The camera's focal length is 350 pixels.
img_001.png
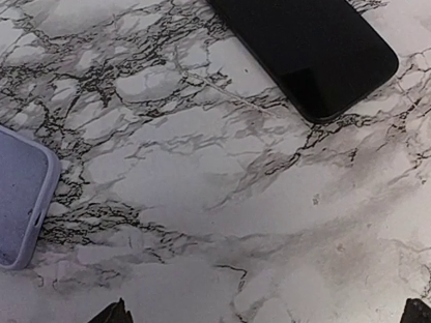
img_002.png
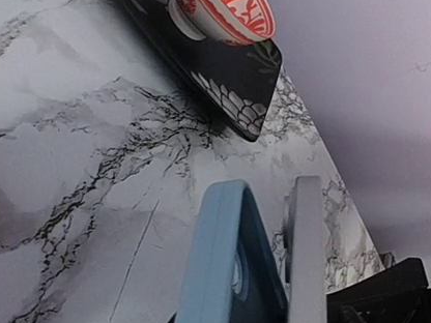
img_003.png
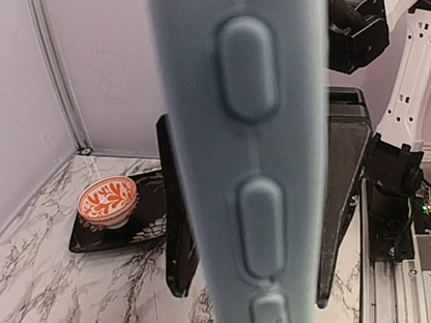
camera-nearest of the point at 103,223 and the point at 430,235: the point at 430,235
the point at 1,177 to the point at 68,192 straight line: 0.164 meters
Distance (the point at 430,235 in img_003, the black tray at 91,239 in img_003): 0.572 meters
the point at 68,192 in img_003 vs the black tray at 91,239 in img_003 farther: the point at 68,192 in img_003
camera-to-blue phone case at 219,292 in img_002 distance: 0.070 meters
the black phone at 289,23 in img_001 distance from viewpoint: 0.192 meters
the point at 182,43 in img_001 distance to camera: 0.205 meters
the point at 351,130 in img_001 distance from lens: 0.180 meters
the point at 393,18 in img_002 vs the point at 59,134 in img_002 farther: the point at 393,18 in img_002
